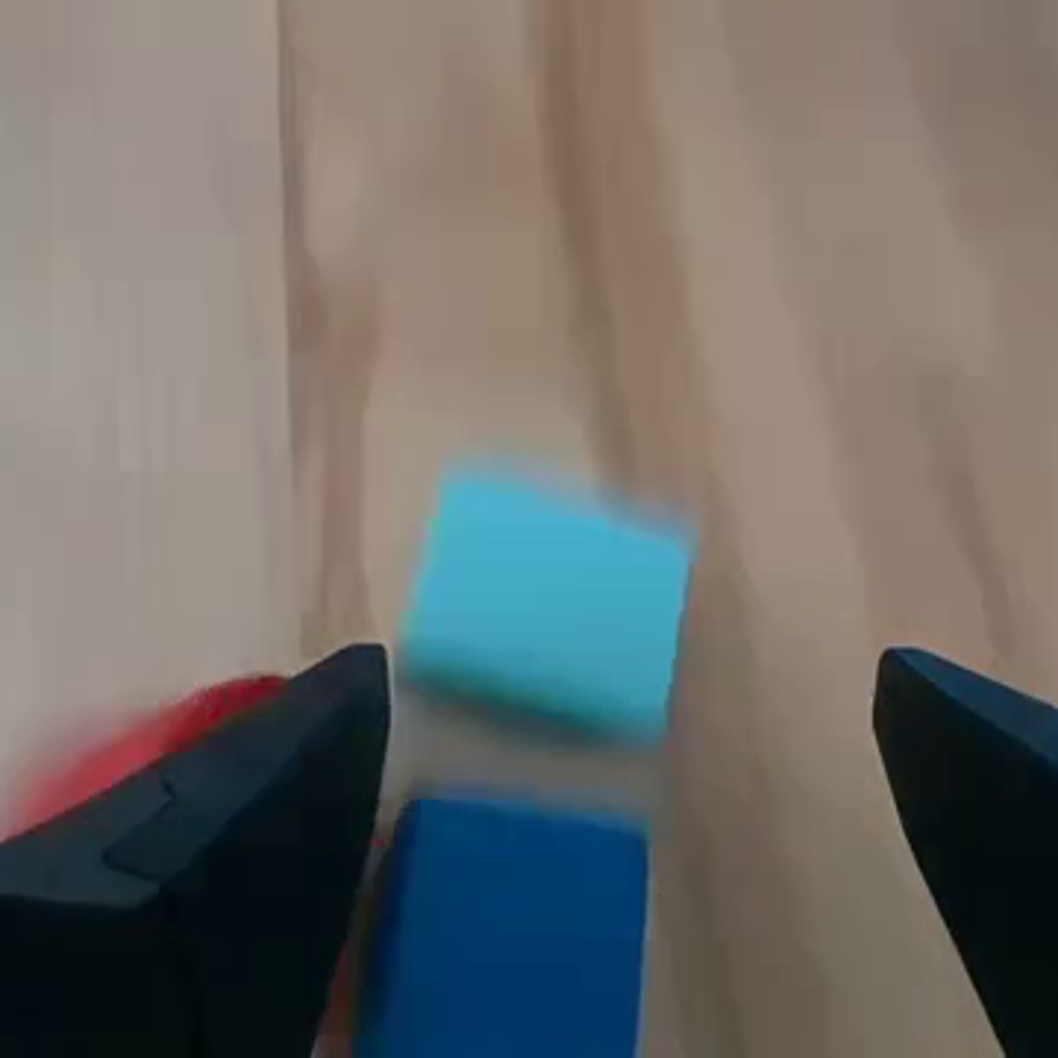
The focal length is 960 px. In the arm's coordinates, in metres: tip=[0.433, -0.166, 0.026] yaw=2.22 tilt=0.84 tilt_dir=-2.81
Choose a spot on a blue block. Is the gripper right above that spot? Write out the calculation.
Blue block: at (489, 912)
Going straight down, the gripper lands at: (605, 721)
Offset right in the image: about -0.014 m
Offset up in the image: about -0.022 m
Image right, in the arm's axes = (cos(yaw), sin(yaw)) = (cos(2.22), sin(2.22)) = (-0.605, 0.797)
Image up, in the arm's axes = (-sin(yaw), cos(yaw)) = (-0.797, -0.605)
Move = offset right * image right + offset up * image up = -0.014 * (-0.605, 0.797) + (-0.022) * (-0.797, -0.605) = (0.026, 0.002) m
New position = tip + move = (0.433, -0.166) + (0.026, 0.002) = (0.459, -0.164) m
Length of the move = sqrt(0.026^2 + 0.002^2) = 0.026 m
Lined up (within 0.02 m)? 0.026 >= 0.02, so no
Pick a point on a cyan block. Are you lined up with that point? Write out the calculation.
Cyan block: at (542, 601)
Going straight down, the gripper lands at: (605, 721)
Offset right in the image: about -0.008 m
Offset up in the image: about 0.014 m
Image right, in the arm's axes = (cos(yaw), sin(yaw)) = (cos(2.22), sin(2.22)) = (-0.605, 0.797)
Image up, in the arm's axes = (-sin(yaw), cos(yaw)) = (-0.797, -0.605)
Move = offset right * image right + offset up * image up = -0.008 * (-0.605, 0.797) + 0.014 * (-0.797, -0.605) = (-0.006, -0.015) m
New position = tip + move = (0.433, -0.166) + (-0.006, -0.015) = (0.427, -0.181) m
Length of the move = sqrt((-0.006)^2 + (-0.015)^2) = 0.016 m
Lined up (within 0.02 m)? 0.016 < 0.02, so yes
